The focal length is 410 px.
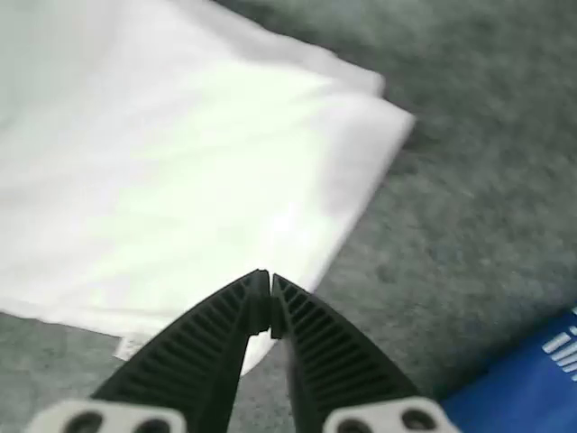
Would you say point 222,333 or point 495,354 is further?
point 495,354

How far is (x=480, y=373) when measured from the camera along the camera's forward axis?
0.709ft

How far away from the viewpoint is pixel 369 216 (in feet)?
0.603

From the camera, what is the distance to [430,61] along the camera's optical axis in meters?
0.159

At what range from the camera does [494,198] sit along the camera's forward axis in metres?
0.177

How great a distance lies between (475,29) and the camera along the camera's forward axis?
6.07 inches

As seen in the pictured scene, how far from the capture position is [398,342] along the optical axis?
0.211 m

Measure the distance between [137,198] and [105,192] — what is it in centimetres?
1.4

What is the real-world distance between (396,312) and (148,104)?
150mm

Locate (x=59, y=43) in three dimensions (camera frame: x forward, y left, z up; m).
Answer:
(0.157, 0.092, 0.067)

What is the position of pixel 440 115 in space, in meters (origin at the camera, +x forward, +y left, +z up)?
(0.166, -0.059, 0.041)

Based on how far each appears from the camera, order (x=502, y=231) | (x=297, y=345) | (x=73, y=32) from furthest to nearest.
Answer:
(x=502, y=231) > (x=73, y=32) > (x=297, y=345)

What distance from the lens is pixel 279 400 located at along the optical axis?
22.5 cm

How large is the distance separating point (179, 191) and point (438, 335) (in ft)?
0.481

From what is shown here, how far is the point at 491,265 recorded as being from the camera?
19.0 centimetres

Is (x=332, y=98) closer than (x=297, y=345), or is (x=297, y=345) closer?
(x=297, y=345)

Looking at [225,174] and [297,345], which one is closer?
[297,345]

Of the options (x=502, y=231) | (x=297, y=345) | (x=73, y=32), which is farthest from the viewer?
(x=502, y=231)

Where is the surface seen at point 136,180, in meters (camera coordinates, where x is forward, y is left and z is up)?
(0.179, 0.070, 0.016)

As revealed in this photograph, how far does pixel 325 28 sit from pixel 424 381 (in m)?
0.182

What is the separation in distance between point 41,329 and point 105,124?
0.117 meters

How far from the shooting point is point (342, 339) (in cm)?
10.0

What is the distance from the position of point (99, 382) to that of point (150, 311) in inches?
2.25
